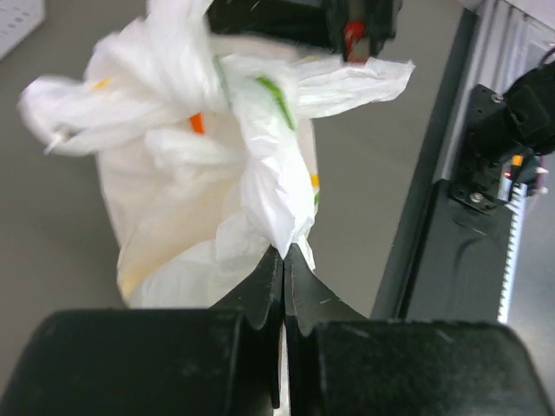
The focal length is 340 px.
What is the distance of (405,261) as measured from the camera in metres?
0.405

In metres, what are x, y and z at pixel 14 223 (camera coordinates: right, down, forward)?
(-0.242, 0.013, 0.303)

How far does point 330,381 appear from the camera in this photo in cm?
3.2

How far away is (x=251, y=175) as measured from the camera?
13.9 centimetres

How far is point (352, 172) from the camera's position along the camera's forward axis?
16.30 inches

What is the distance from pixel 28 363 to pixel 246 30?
0.582 ft

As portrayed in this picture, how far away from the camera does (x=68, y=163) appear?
12.94 inches

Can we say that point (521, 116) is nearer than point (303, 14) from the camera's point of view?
No

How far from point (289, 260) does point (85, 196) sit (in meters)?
0.280

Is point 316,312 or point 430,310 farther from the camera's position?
point 430,310

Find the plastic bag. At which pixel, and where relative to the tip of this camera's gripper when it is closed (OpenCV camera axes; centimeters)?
(199, 174), offset (-4.1, -3.6, 1.6)

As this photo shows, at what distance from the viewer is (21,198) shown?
0.310m

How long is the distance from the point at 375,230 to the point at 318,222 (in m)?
0.073

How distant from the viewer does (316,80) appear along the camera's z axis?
0.153 metres

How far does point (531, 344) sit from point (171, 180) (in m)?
0.470

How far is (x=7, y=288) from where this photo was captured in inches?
11.38

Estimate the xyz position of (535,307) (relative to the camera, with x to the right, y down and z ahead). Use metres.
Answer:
(0.324, 0.126, 0.428)
